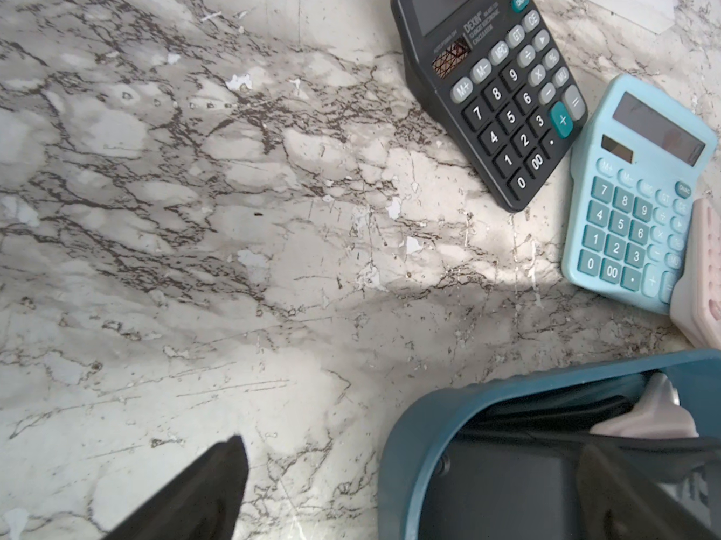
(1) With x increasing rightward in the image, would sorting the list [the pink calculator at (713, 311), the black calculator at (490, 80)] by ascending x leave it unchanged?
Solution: no
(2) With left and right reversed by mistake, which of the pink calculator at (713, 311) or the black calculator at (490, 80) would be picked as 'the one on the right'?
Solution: the black calculator
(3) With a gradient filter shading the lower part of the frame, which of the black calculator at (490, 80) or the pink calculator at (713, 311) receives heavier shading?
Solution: the pink calculator
